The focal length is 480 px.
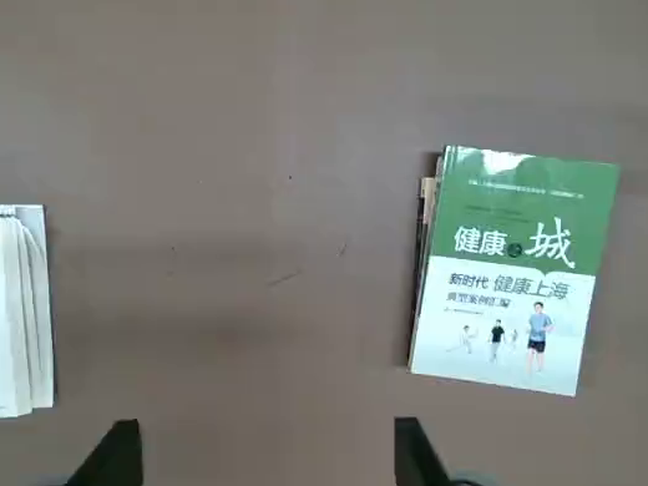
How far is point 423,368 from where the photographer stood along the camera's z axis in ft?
1.692

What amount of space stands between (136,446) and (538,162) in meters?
0.469

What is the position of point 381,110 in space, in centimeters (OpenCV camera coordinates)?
(6.2, -14.3, 52.8)

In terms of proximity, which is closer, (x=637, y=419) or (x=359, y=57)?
(x=359, y=57)

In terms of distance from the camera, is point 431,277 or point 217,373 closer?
point 431,277

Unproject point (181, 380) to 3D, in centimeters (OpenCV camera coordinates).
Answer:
(-16.7, 16.2, 55.3)

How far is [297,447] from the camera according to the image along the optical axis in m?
0.562

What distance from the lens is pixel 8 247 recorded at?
50.3 centimetres

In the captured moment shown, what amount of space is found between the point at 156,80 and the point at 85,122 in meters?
0.093

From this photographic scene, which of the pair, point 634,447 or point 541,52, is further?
point 634,447

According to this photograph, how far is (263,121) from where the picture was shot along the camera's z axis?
0.527 metres

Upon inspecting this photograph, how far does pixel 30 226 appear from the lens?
52.8 centimetres

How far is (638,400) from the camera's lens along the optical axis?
0.559 m

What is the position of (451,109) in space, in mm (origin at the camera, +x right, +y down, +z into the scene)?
(136, -143, 528)

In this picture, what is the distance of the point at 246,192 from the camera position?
0.534 meters

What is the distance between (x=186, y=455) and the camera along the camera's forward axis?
22.10 inches

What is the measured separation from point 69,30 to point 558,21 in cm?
52.4

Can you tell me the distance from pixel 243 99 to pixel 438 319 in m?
0.315

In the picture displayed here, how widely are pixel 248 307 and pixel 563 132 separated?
0.393 metres

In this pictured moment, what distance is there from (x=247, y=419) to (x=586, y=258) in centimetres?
40.8

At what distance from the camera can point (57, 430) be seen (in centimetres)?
55.7
